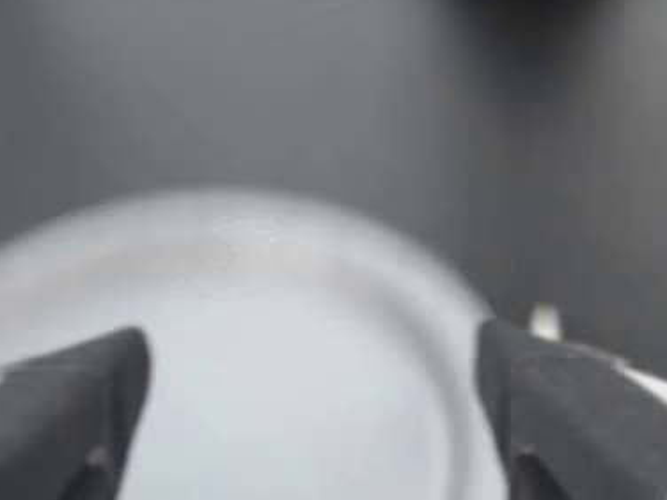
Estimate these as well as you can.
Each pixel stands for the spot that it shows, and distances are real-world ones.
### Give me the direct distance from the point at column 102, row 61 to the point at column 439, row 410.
about 30.1 centimeters

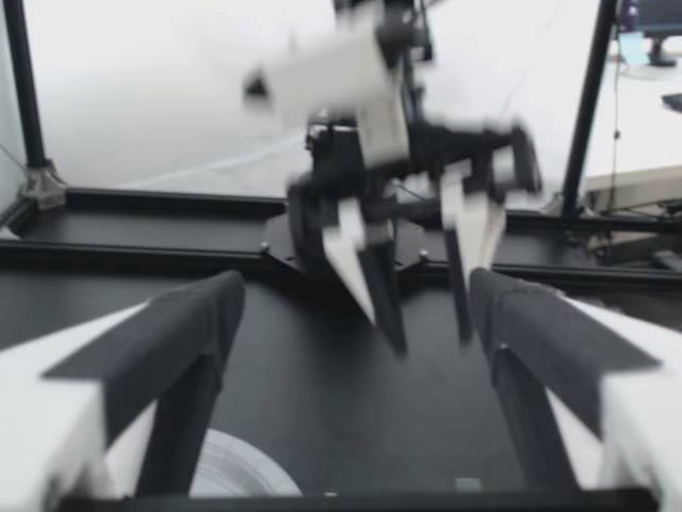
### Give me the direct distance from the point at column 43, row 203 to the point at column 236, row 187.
about 28.7 centimeters

